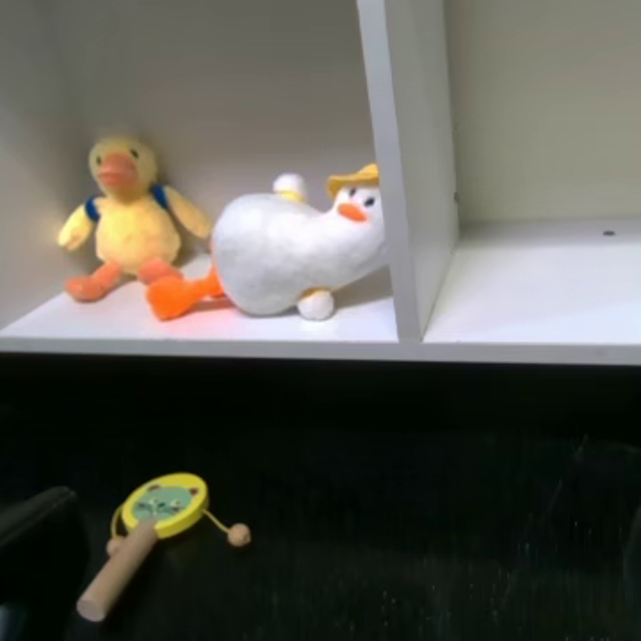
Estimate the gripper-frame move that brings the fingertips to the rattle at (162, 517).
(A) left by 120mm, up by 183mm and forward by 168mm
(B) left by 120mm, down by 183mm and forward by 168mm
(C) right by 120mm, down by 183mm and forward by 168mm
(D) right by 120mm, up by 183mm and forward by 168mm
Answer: B
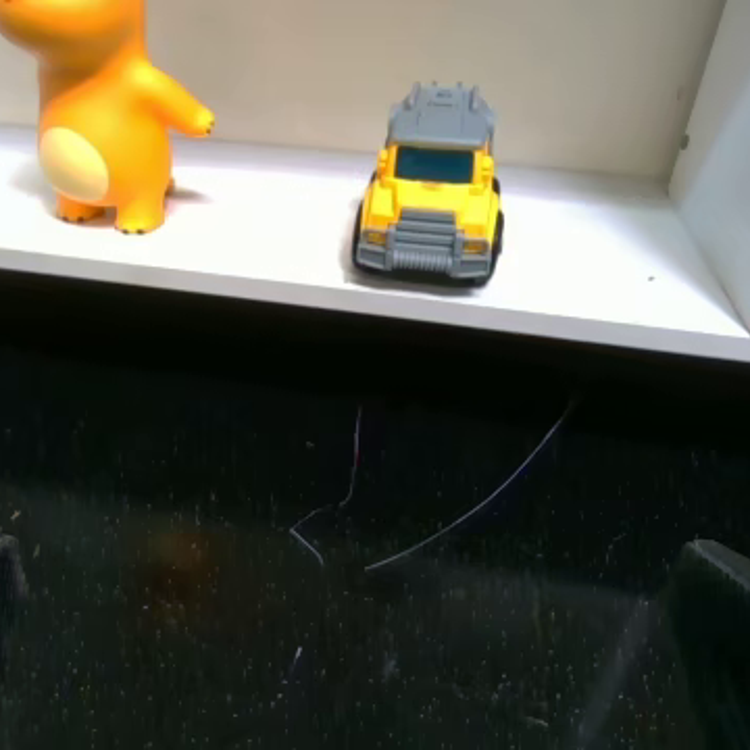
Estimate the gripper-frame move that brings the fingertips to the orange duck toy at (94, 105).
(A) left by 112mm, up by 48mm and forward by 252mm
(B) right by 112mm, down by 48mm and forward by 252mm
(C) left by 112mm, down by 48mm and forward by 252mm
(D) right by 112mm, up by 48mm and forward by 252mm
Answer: A
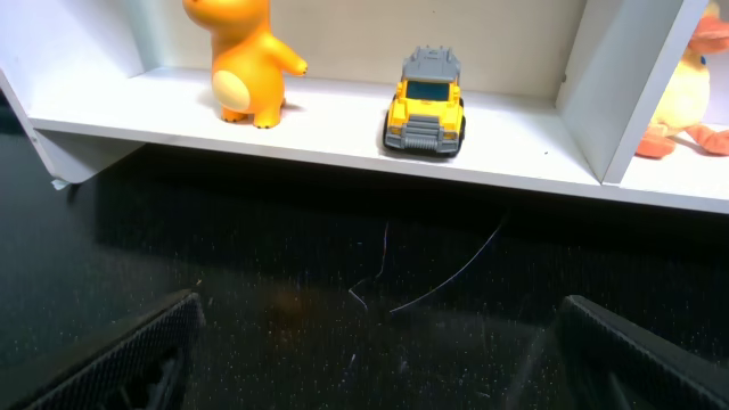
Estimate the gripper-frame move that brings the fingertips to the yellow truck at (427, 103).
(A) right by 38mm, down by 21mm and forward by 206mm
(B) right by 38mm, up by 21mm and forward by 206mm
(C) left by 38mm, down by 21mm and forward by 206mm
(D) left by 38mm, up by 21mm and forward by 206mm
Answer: B
